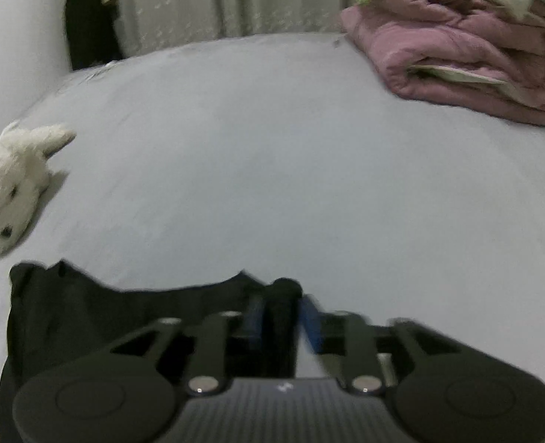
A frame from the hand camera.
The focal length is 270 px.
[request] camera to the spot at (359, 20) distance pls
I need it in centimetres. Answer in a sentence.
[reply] From the viewpoint of this photo, the spot at (359, 20) is 50.7 centimetres away.
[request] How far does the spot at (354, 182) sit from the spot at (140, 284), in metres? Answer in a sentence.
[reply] Between the spot at (140, 284) and the spot at (354, 182), the distance is 0.191 metres.
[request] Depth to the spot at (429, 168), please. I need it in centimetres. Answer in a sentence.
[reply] The range from the camera to the spot at (429, 168) is 24.2 centimetres.
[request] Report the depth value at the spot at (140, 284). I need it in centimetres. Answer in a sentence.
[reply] The spot at (140, 284) sits 17.8 centimetres from the camera.
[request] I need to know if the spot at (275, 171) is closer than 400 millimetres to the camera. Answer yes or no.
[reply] Yes.
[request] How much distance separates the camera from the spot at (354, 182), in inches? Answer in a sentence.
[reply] From the viewpoint of this photo, the spot at (354, 182) is 9.2 inches away.
